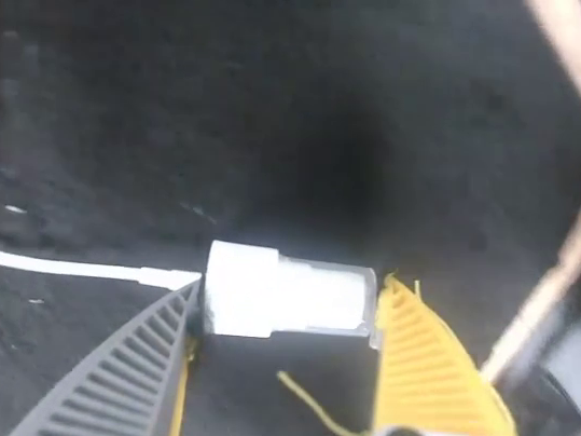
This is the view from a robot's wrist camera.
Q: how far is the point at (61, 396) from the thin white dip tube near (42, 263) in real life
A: 2.5 inches
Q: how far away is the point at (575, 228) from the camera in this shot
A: 5.4 inches
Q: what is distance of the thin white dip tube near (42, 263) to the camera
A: 5.5 inches
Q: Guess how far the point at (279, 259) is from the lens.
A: 5.0 inches
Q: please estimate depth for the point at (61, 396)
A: 3.4 inches
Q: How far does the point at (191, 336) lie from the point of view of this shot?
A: 4.6 inches
